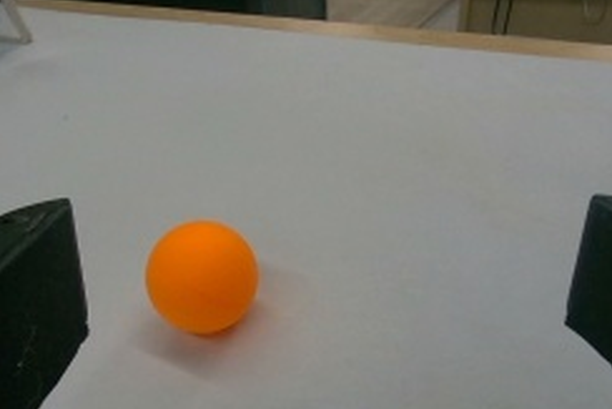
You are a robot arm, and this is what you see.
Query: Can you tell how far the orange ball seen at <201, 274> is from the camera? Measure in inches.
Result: approximately 7in
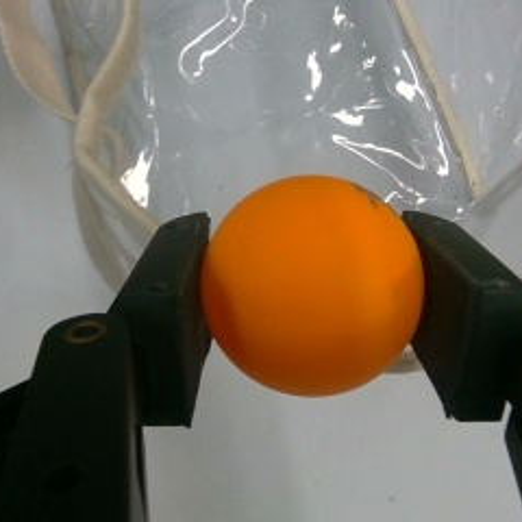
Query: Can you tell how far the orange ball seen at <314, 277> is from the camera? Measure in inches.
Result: approximately 3in
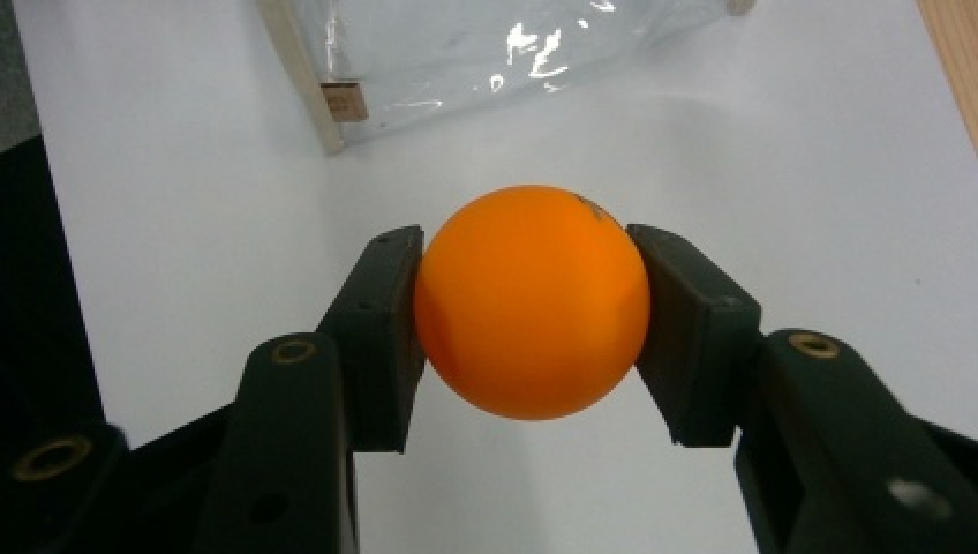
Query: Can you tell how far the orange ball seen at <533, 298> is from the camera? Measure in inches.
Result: approximately 3in
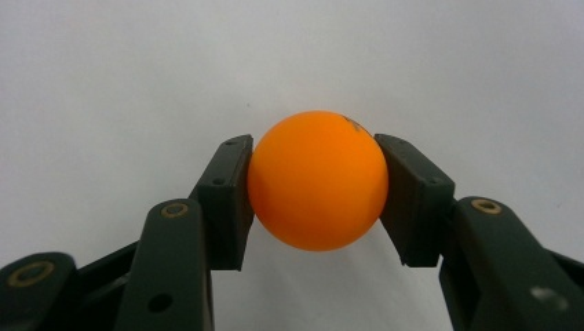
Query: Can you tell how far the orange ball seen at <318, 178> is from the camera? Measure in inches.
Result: approximately 3in
